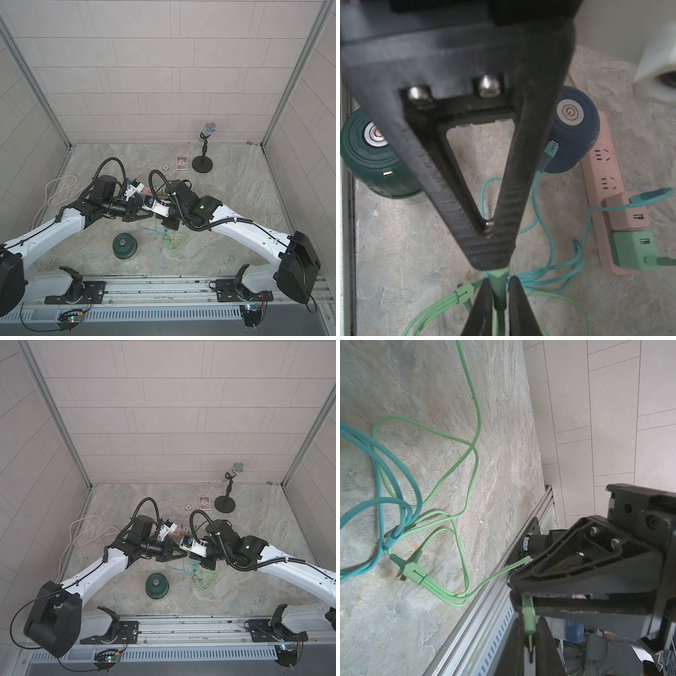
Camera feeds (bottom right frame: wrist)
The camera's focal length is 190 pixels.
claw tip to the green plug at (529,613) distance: 9 mm
